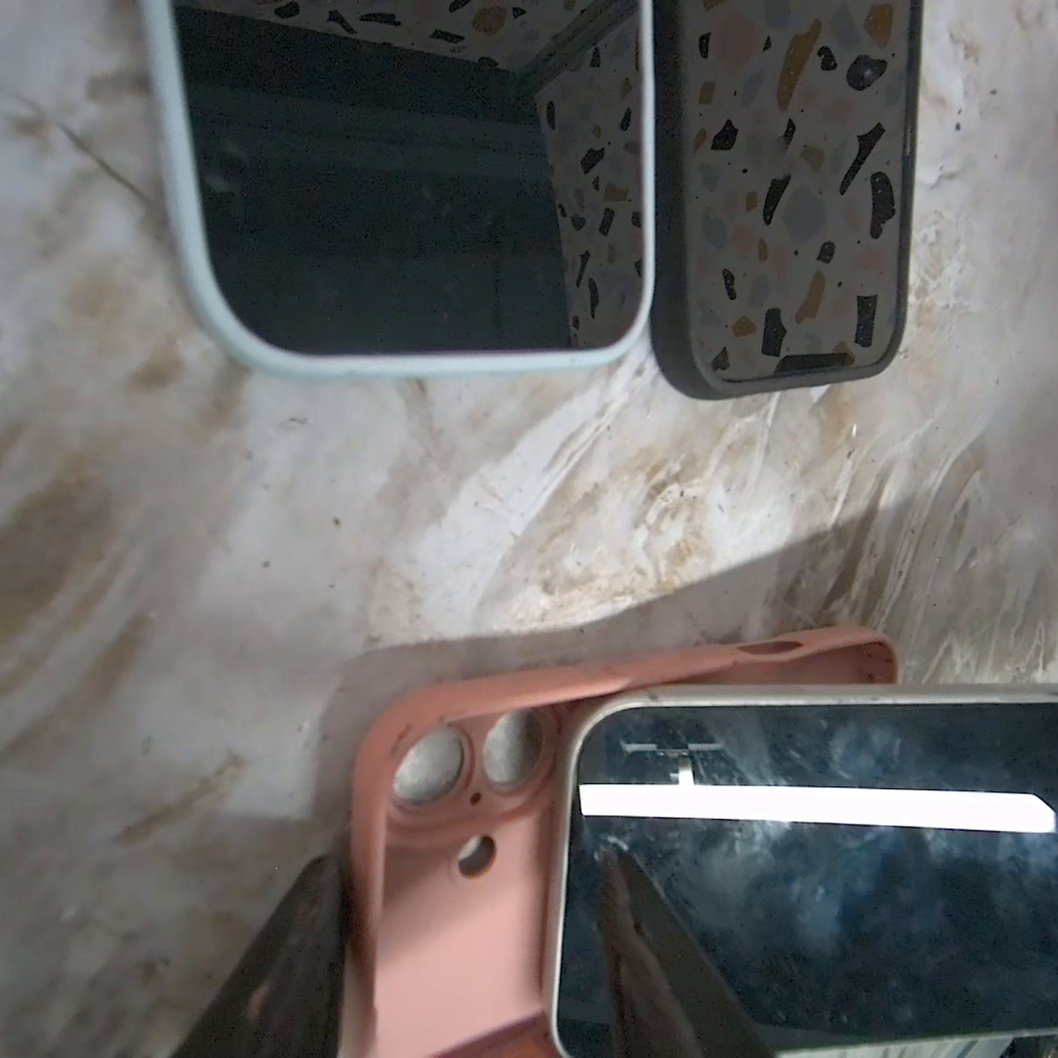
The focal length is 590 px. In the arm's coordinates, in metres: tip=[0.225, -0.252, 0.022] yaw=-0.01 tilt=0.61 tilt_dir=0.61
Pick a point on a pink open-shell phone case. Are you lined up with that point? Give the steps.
Pink open-shell phone case: at (446, 931)
Spot straight below the gripper: (446, 869)
Error right in the image: about 0.000 m
Error up in the image: about -0.010 m
Image right, in the arm's axes = (cos(yaw), sin(yaw)) = (cos(-0.01), sin(-0.01)) = (1.000, -0.010)
Image up, in the arm's axes = (-sin(yaw), cos(yaw)) = (0.010, 1.000)
Move = error right * image right + error up * image up = 0.000 * (1.000, -0.010) + (-0.010) * (0.010, 1.000) = (0.000, -0.010) m
Target = tip + move = (0.225, -0.252) + (0.000, -0.010) = (0.225, -0.262) m
Distance to move = sqrt(0.000^2 + (-0.010)^2) = 0.010 m
Lined up (within 0.02 m)? 0.010 < 0.02, so yes
